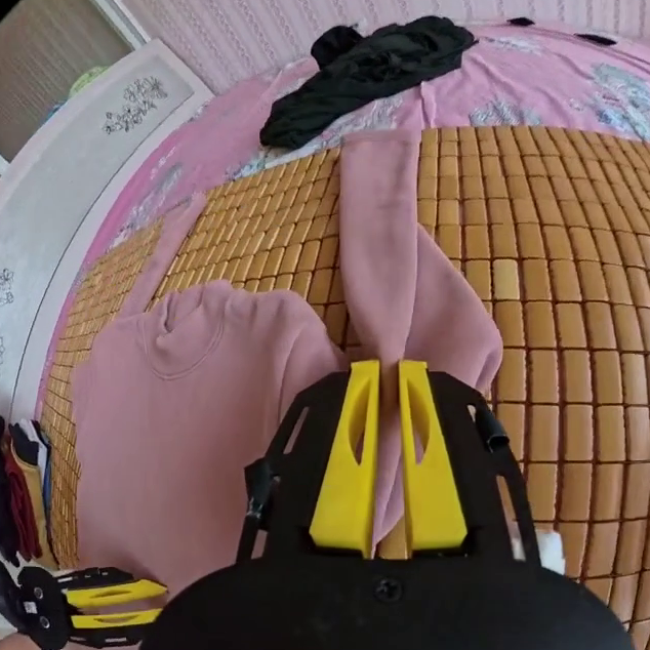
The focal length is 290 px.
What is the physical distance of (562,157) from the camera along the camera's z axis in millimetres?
230

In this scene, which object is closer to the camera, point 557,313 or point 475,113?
point 557,313

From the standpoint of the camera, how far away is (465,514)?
2.02 inches

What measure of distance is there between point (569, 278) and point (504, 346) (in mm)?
86

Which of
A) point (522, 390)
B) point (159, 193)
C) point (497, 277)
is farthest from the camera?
point (159, 193)

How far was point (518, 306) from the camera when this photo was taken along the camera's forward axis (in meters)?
0.189

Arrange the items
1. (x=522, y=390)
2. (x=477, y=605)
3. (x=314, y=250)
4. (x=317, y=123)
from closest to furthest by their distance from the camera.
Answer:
(x=477, y=605) < (x=522, y=390) < (x=314, y=250) < (x=317, y=123)

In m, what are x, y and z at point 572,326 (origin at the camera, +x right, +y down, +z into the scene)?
(0.181, -0.005, 0.161)

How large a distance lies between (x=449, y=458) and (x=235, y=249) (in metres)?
0.391

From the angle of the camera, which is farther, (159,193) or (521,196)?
(159,193)

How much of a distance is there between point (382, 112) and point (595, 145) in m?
0.334

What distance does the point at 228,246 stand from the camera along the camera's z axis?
40.9 cm

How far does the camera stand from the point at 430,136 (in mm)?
331

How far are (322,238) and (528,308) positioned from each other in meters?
0.223

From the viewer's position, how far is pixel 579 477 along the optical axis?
0.387ft

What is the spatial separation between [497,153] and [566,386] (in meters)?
0.281

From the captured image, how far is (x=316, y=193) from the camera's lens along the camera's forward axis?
1.210 ft

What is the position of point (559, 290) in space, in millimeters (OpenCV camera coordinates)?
(181, -33, 177)

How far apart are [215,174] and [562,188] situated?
0.640 meters

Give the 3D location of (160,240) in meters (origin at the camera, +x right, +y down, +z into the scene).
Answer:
(-0.308, -0.159, 0.493)

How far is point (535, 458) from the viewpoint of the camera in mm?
139

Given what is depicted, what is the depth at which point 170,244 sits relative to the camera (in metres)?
0.474

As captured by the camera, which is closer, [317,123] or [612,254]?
[612,254]
